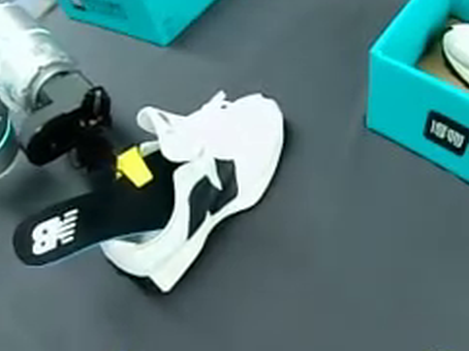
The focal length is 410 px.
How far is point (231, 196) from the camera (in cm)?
49.5
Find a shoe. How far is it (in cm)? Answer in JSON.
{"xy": [223, 146], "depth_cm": 47.8}
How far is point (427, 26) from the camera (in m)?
0.532
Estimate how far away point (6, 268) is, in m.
0.539
